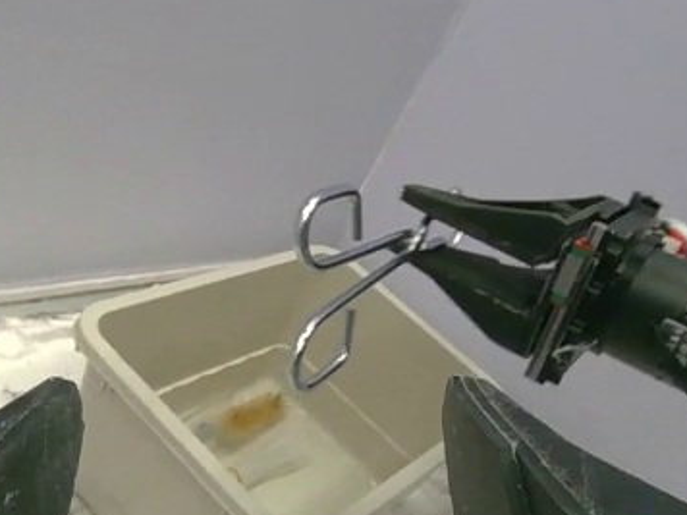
Operator: Which object lies further away from the lens, point (x=132, y=286) or point (x=72, y=180)? Tell me briefly.
Robot: Point (x=132, y=286) sits farther back.
Operator: please estimate depth for point (x=346, y=137)
Tell me briefly.
Robot: Roughly 36.9 inches.
Operator: Along the viewing direction, how far away is point (x=473, y=83)? Tell me briefly.
Robot: 36.0 inches or so.
Operator: Guess how far point (x=203, y=62) is from the lens. Tell me briefly.
Robot: Roughly 28.4 inches from the viewpoint.
Operator: What is the true 3D distance from point (x=203, y=62) to point (x=132, y=286)? Tell me briefly.
Robot: About 9.3 inches, straight-line.
Operator: Next: point (x=41, y=373) or point (x=469, y=41), which is closer to the camera? Tell me briefly.
Robot: Pretty sure it's point (x=41, y=373).
